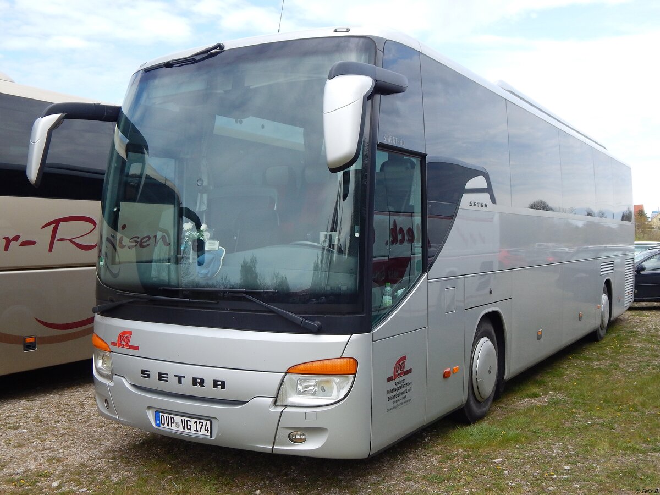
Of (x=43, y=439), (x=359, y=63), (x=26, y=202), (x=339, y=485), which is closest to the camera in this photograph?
(x=359, y=63)

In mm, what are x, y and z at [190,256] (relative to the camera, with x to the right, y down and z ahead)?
(-985, 64, 4535)

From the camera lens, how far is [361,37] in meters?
4.55

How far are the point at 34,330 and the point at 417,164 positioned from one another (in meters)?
4.95

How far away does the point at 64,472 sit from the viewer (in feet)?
16.5

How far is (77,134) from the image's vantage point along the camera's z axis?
800 cm

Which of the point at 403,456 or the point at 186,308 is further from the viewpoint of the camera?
the point at 403,456

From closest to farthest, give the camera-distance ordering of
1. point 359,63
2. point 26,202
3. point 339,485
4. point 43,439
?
point 359,63
point 339,485
point 43,439
point 26,202

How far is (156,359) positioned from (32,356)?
11.7ft

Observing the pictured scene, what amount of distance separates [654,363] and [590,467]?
4.82m

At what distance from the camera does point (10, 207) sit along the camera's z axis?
698 centimetres

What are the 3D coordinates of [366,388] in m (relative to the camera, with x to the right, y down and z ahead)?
(0.24, 0.95, 4.31)

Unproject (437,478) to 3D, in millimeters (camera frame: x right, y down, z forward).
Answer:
(814, 1747, 4859)

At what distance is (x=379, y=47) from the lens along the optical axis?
458 centimetres

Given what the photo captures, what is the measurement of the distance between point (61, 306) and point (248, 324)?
4262mm

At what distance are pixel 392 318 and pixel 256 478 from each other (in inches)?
64.6

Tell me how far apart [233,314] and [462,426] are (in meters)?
2.98

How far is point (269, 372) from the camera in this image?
424cm

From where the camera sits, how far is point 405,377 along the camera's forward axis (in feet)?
15.9

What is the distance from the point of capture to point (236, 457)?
17.5 feet

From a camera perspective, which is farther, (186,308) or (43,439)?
(43,439)

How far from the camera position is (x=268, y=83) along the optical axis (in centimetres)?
465

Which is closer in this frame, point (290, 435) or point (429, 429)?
point (290, 435)
